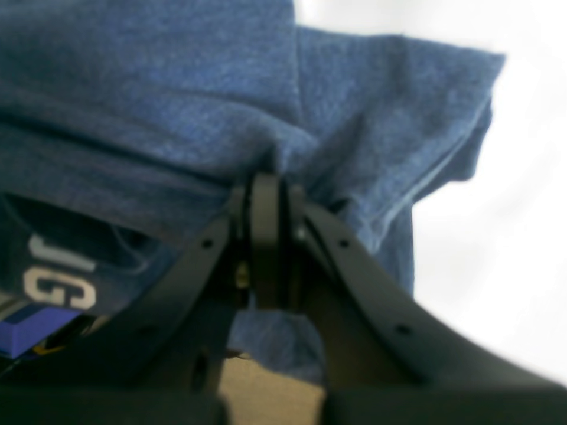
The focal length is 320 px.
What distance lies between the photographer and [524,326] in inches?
7.89

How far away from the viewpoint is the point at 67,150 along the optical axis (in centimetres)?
11.5

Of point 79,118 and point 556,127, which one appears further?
point 556,127

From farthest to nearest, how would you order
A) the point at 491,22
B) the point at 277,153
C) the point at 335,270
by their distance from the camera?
the point at 491,22, the point at 277,153, the point at 335,270

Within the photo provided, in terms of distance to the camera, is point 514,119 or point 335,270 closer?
point 335,270

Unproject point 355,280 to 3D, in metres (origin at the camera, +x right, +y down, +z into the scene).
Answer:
(0.016, 0.015, 0.070)

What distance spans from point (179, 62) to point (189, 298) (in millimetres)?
85

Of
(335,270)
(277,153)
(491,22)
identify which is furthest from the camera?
(491,22)

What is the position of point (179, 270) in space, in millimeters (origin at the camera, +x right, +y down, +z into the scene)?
(-24, 13, 75)

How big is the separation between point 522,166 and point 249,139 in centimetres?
14.9

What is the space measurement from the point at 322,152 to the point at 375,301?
0.212 feet

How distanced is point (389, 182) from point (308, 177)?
2.7cm

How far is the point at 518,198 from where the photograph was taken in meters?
0.176

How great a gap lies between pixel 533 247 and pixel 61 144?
0.235 m

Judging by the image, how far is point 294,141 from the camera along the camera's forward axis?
11.2 cm

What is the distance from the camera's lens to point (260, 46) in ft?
0.366

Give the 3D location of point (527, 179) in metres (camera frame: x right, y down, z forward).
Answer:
(0.128, -0.017, 0.173)

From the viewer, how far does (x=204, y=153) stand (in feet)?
0.368

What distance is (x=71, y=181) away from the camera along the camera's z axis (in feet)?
0.375

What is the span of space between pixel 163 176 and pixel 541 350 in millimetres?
246

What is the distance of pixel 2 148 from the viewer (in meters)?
0.115

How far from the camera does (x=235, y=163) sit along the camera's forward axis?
0.114 metres

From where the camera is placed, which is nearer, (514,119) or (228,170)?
(228,170)
